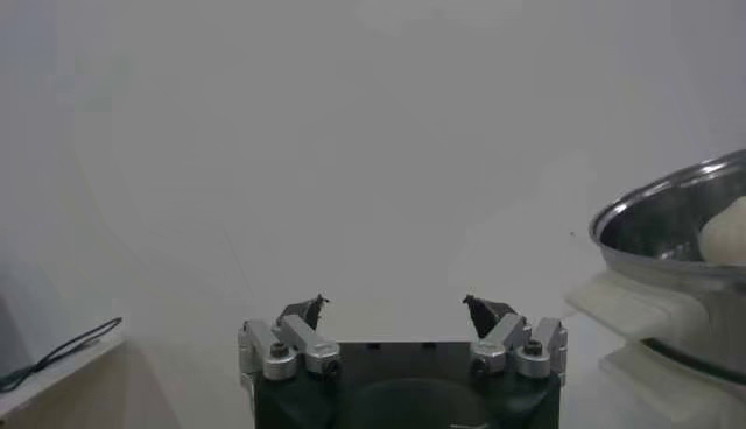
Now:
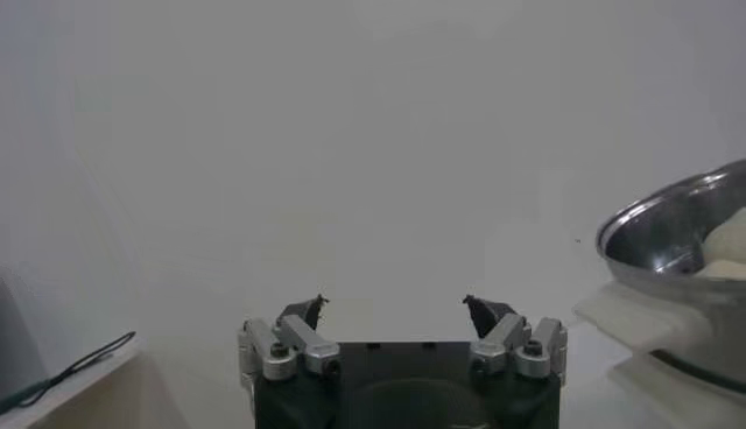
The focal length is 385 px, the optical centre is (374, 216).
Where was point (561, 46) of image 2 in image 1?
[560, 33]
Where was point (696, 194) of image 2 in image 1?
[694, 184]
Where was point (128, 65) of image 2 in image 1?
[116, 45]
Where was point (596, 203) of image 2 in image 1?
[592, 195]
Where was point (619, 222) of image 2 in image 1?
[615, 210]
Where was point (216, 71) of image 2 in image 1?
[206, 53]
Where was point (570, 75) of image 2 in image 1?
[569, 63]
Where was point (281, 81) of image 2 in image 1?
[273, 63]
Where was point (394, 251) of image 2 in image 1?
[386, 240]
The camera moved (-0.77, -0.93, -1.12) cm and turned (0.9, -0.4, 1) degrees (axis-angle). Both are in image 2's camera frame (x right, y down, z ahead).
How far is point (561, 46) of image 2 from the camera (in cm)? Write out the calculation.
Match in image 1: (560, 33)
Lens distortion: small
Corrected for the turn = (560, 33) rotated by (-0.9, 0.4, -1) degrees = (559, 37)
Parallax in y = 37 − 46 = -9 px, too small to triangulate
Depth ≈ 59.1 cm
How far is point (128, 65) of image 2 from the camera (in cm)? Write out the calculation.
Match in image 1: (116, 45)
Lens distortion: small
Corrected for the turn = (116, 45) rotated by (-0.9, 0.4, -1) degrees = (119, 57)
Parallax in x = 119 − 128 = -9 px, too small to triangulate
Depth ≈ 59.5 cm
